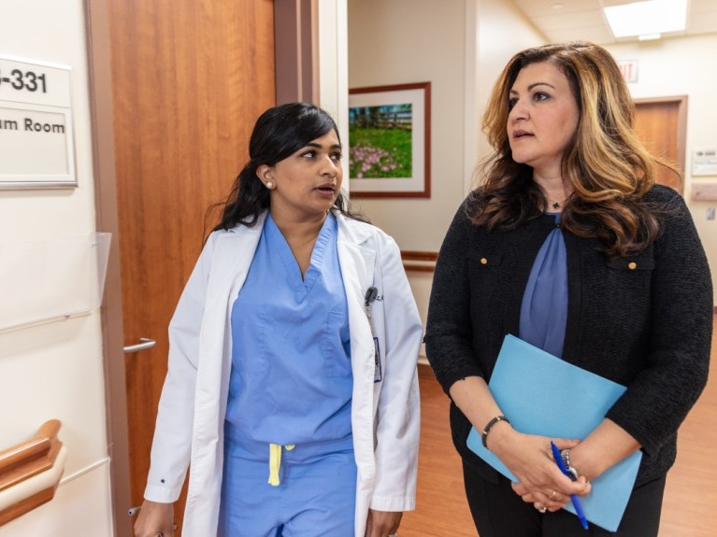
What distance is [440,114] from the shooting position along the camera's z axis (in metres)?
4.45

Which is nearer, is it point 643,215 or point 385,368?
point 643,215

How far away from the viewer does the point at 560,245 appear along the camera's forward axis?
1.28 meters

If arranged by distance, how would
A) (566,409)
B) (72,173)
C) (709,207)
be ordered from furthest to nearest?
(709,207)
(72,173)
(566,409)

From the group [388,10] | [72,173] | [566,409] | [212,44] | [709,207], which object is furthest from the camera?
[709,207]

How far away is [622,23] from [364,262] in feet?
17.8

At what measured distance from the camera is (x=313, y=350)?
1.41 meters

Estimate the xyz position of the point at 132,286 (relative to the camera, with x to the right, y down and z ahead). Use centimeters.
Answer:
(-63, 5, 182)

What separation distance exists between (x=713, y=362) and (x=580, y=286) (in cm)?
451

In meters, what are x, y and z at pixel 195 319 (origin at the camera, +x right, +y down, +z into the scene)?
(-0.37, 0.12, 1.49)

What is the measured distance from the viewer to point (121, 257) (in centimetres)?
176

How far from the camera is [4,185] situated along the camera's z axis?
1278 mm

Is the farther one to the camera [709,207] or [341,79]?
[709,207]

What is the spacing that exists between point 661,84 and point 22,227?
6.80 m

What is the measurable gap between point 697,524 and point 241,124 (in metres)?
2.38

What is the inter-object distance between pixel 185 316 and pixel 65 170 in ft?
1.35

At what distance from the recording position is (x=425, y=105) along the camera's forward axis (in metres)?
4.46

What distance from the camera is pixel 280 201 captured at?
5.04 ft

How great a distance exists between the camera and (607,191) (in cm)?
123

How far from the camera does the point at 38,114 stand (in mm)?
1352

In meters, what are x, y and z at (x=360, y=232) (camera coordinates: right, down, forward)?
(0.00, -0.09, 1.53)

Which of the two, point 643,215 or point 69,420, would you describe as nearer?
point 643,215

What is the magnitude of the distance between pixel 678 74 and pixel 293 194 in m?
6.39
